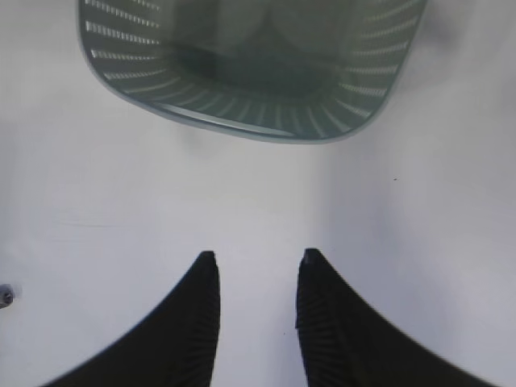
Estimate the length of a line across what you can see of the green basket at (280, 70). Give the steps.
Actual size ≈ 14.1 cm
Opposite edges: (94, 71), (399, 71)
Size in the image = 399 − 94 = 305 px
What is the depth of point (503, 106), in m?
0.263
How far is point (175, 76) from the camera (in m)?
0.261
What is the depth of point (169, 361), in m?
0.066
